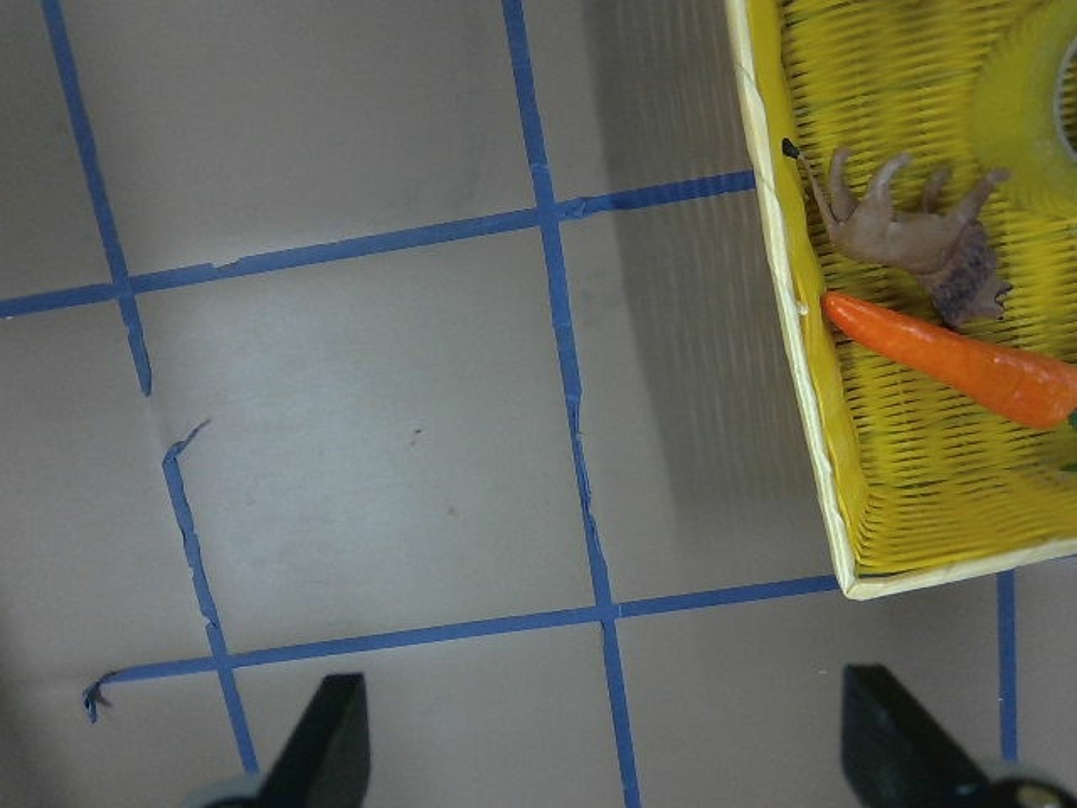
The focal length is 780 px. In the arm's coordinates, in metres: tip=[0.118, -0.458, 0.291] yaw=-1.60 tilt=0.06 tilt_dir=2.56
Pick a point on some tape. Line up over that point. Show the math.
Tape: pixel (1018, 130)
Where the gripper would land: (582, 429)
Offset right in the image ≈ 0.205 m
Offset up in the image ≈ 0.147 m
Image right, in the arm's axes = (cos(yaw), sin(yaw)) = (cos(-1.60), sin(-1.60)) = (-0.029, -1.000)
Image up, in the arm's axes = (-sin(yaw), cos(yaw)) = (1.000, -0.029)
Move = offset right · image right + offset up · image up = 0.205 · (-0.029, -1.000) + 0.147 · (1.000, -0.029) = (0.141, -0.209) m
Target = tip + move = (0.118, -0.458) + (0.141, -0.209) = (0.259, -0.667) m
Distance to move = √(0.141² + (-0.209)²) = 0.252 m
Lined up before the move (within 0.02 m)? 0.252 ≥ 0.02, so no
